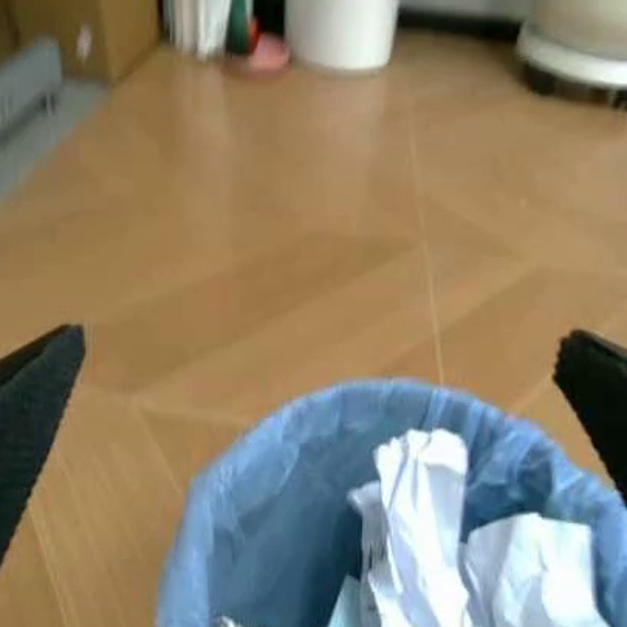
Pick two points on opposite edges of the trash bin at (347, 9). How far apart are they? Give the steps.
Physical size: about 33.0 cm
Endpoints: (287, 9), (397, 9)
Apparent size = 397 - 287 = 110 px
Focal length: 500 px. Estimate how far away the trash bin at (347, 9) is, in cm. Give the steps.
Distance = focal length * physical size / apparent size = 500 * 33.0 / 110 = 150.0 cm
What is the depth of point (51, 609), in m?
0.479
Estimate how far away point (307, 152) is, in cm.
114.9
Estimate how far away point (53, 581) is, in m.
0.496
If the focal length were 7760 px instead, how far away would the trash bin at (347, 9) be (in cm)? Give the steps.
Distance = focal length * physical size / apparent size = 7760 * 33.0 / 110 = 2328.0 cm
